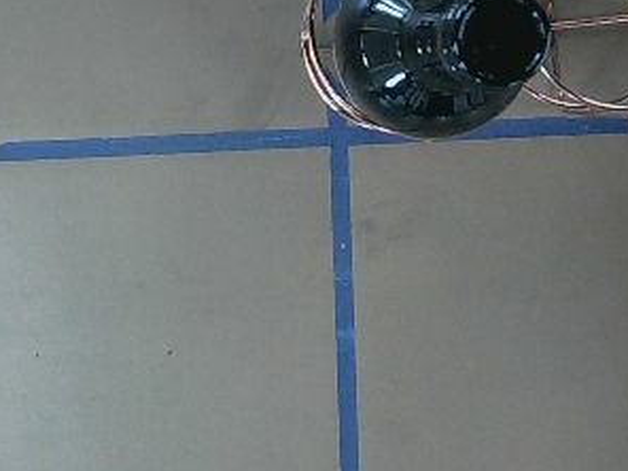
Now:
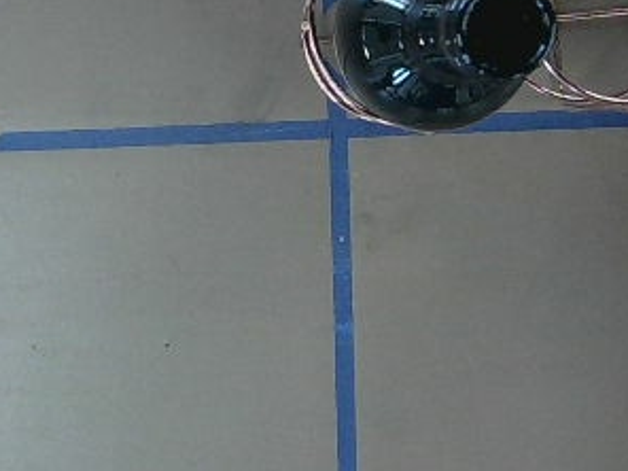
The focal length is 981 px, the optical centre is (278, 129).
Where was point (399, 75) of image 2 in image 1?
[398, 83]
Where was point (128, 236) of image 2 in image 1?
[130, 244]
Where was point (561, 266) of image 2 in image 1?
[560, 271]
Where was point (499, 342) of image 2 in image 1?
[500, 348]
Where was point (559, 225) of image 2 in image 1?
[558, 231]
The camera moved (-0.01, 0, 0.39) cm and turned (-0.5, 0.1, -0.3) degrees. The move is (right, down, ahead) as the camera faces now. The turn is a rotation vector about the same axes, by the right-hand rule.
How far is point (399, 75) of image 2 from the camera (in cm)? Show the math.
Same point in image 1: (398, 83)
Lens distortion: small
With the camera's turn undone = (398, 83) rotated by (0.5, -0.1, 0.3) degrees = (397, 75)
Shift in x = 397 - 399 = -2 px, too small to triangulate
Estimated depth ~ 33.3 cm
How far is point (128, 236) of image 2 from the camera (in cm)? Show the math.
Same point in image 1: (130, 244)
Lens distortion: small
With the camera's turn undone = (130, 244) rotated by (0.5, -0.1, 0.3) degrees = (128, 235)
Shift in y = 235 - 236 = -1 px, too small to triangulate
Estimated depth ~ 51.0 cm
